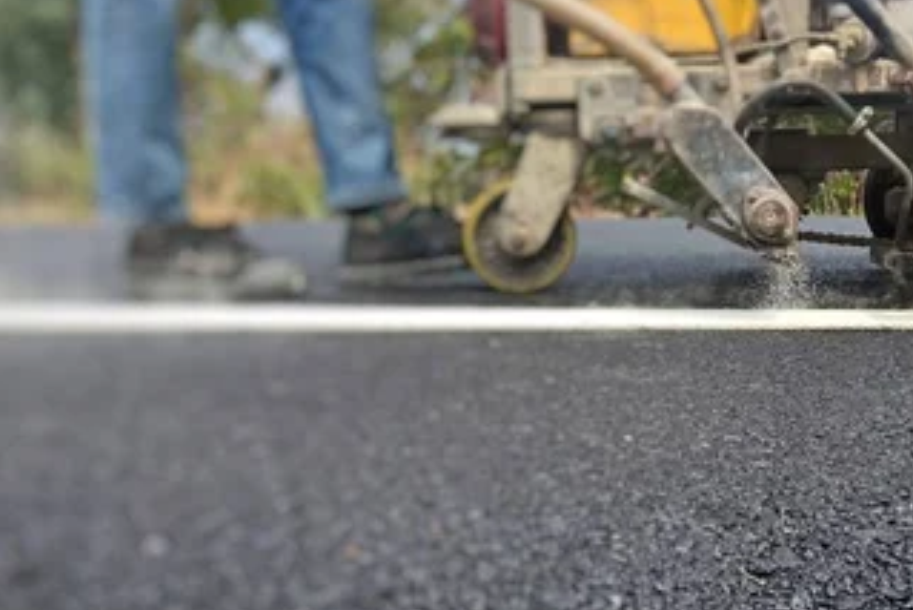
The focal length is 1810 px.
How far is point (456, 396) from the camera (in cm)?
289.3
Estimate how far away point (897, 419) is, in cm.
325.7
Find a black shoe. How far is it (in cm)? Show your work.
Pixel: (207, 267)
Edges: (127, 256), (304, 279)
Size in the image = √((304 − 127)² + (279 − 256)²) = 178 px
Real size ≈ 23.1 cm
Distance from the camera = focal length × real size ÷ size in the image = 1810 × 23.1 ÷ 178 = 234.9 cm
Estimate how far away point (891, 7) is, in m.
2.795
